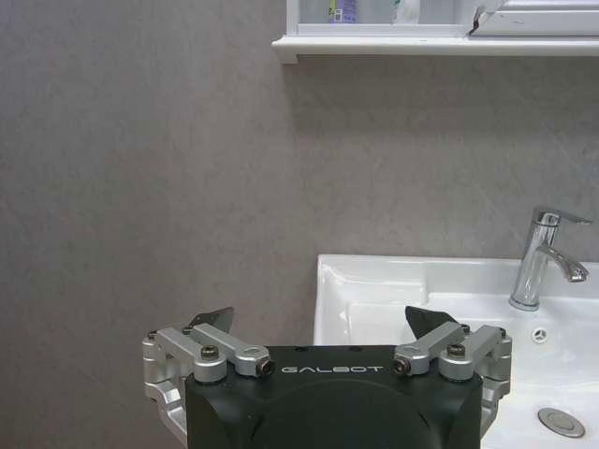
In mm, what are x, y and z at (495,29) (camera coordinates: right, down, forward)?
(287, -294, 537)

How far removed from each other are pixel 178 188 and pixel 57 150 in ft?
0.85

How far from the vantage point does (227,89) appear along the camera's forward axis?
0.69 meters

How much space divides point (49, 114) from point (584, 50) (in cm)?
93.9

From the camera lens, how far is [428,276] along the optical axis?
2.408ft

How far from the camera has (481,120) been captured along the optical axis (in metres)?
0.68

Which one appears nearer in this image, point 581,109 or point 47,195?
point 581,109

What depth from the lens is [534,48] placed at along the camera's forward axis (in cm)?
54.0

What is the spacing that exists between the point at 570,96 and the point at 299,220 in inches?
21.48

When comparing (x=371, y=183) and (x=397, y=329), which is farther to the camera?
(x=371, y=183)

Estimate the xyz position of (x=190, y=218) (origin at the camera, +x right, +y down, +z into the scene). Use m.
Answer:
(-0.229, -0.023, 0.765)

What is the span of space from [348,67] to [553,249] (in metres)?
0.48

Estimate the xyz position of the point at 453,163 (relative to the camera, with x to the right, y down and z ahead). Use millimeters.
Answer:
(292, -127, 702)

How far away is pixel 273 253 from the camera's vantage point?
2.542 feet

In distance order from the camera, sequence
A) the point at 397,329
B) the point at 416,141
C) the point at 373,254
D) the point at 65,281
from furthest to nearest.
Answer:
the point at 65,281 → the point at 373,254 → the point at 416,141 → the point at 397,329

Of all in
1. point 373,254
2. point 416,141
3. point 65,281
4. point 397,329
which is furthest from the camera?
point 65,281

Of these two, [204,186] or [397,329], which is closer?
[397,329]

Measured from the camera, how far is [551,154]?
687 millimetres

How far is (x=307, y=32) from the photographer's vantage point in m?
0.57

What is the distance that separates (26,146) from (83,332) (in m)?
0.43

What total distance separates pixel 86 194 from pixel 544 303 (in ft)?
3.10

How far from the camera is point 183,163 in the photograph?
2.410 feet

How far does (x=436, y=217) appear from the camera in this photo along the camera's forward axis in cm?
73.3
